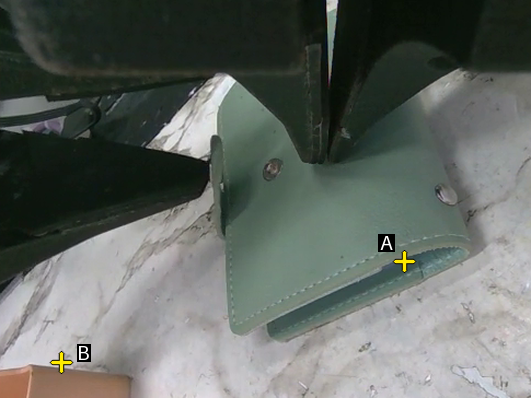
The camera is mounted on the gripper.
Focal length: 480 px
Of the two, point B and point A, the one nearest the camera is point A.
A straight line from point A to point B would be 0.219 m long.
